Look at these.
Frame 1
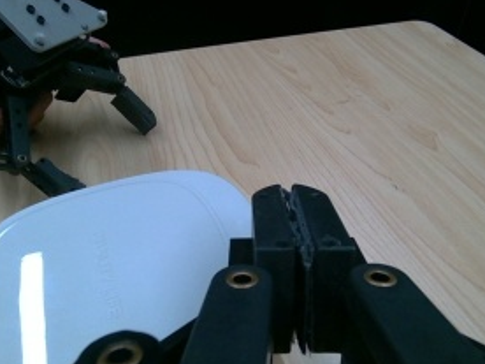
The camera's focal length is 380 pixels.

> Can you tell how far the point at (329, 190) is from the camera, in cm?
29.6
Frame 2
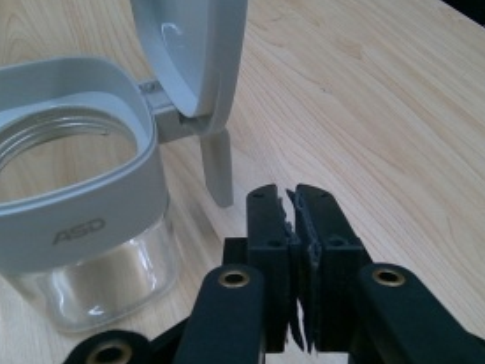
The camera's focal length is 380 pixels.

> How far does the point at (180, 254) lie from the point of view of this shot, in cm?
22.2
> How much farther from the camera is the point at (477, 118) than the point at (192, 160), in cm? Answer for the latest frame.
4.9
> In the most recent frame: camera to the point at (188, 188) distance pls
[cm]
25.3
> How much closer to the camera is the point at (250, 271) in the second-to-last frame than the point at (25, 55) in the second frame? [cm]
26.4
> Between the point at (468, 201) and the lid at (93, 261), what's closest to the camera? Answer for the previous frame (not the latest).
lid at (93, 261)
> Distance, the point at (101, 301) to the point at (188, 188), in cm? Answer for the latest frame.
8.8
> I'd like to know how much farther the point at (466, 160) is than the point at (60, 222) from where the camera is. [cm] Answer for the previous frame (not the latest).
19.1
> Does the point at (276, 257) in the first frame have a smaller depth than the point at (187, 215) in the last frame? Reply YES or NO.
YES
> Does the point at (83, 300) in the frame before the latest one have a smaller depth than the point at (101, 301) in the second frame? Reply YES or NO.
YES
